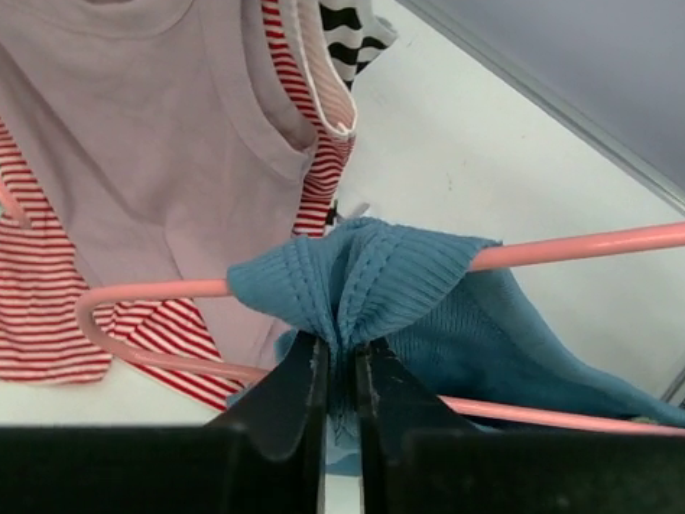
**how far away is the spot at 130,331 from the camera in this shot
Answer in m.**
Maybe 0.533 m.

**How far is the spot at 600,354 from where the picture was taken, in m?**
I'd say 0.555 m.

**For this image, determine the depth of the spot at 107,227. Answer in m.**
Approximately 0.560 m.

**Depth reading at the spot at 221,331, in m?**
Roughly 0.520 m from the viewpoint.

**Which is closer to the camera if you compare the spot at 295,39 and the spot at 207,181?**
The spot at 295,39 is in front.

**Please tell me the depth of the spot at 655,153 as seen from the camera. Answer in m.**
I'd estimate 0.696 m.

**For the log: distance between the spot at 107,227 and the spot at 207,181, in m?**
approx 0.153 m

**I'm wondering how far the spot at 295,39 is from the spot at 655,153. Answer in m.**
About 0.536 m, straight-line.

